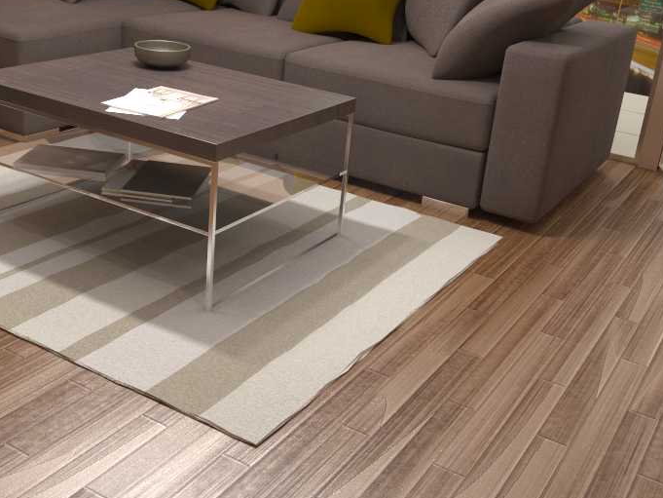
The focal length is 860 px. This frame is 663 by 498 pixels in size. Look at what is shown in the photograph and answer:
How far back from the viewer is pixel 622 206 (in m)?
4.09

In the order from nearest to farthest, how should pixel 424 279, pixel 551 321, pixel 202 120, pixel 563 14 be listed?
pixel 202 120, pixel 551 321, pixel 424 279, pixel 563 14

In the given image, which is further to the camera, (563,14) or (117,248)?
(563,14)

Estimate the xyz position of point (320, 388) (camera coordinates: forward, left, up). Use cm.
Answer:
(239, 3, -38)

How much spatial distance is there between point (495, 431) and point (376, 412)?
1.03 feet

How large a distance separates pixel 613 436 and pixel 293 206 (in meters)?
1.75

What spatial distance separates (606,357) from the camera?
2.73 metres

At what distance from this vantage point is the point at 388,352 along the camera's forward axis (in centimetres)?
262

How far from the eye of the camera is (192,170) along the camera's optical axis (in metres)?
3.10

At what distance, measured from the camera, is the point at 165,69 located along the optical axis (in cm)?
334

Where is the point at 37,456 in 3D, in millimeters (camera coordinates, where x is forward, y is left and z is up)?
(2016, 687, -484)

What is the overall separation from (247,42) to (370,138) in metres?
0.78

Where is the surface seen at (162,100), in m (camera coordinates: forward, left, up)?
(2.87, 0.57, 0.50)

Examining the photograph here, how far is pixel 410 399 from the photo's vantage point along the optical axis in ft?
7.87

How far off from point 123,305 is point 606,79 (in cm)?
247

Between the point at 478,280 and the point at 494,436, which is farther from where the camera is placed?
the point at 478,280

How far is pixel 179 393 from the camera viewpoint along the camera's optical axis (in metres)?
2.30

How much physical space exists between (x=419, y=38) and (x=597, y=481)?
8.48 ft

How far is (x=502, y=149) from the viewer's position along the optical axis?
3.55 m

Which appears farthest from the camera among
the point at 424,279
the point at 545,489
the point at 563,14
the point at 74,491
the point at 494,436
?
the point at 563,14

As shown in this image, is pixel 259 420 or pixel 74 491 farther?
pixel 259 420

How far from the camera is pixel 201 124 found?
8.80ft

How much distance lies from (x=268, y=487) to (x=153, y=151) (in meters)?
1.70
